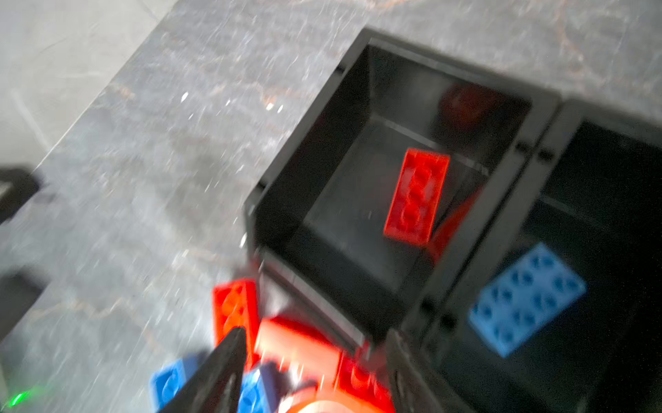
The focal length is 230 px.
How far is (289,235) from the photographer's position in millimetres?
207

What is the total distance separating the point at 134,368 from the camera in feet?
0.759

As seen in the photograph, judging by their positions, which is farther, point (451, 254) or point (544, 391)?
point (544, 391)

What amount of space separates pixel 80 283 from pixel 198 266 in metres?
0.167

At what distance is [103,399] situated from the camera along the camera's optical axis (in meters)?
0.233

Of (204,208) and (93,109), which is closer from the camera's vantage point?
(204,208)

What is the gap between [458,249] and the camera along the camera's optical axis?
11.1 centimetres

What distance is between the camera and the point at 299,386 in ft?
0.615

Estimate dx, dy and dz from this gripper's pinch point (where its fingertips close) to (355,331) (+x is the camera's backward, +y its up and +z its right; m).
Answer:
(-0.050, -0.023, 0.025)

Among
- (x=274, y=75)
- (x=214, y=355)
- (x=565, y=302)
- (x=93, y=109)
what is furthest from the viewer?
(x=93, y=109)

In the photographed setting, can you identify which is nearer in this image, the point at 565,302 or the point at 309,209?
the point at 565,302

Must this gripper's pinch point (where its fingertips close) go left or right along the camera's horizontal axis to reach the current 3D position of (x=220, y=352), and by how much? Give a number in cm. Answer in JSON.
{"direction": "left", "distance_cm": 3.1}

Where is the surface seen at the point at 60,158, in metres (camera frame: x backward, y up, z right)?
(-0.345, 0.068, -0.382)

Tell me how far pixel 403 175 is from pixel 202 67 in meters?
0.294

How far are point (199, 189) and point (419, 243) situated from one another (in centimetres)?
23.3

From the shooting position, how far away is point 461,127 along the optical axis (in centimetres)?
16.5

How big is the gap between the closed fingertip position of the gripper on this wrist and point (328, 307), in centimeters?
6.0

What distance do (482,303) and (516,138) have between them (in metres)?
0.097

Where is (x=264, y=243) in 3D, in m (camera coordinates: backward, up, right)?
(-0.178, -0.027, -0.041)

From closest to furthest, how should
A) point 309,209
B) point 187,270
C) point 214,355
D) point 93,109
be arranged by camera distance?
point 214,355 → point 309,209 → point 187,270 → point 93,109

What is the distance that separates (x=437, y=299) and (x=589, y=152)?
0.113m

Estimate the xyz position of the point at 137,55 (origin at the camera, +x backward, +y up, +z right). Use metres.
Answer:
(-0.352, 0.216, -0.272)

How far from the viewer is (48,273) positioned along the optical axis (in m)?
0.295

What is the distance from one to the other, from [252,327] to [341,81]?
0.617 feet

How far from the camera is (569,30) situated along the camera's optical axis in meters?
0.199

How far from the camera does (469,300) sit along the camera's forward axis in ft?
0.343

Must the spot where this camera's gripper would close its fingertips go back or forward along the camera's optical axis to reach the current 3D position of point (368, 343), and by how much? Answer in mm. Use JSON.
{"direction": "forward", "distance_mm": 45}
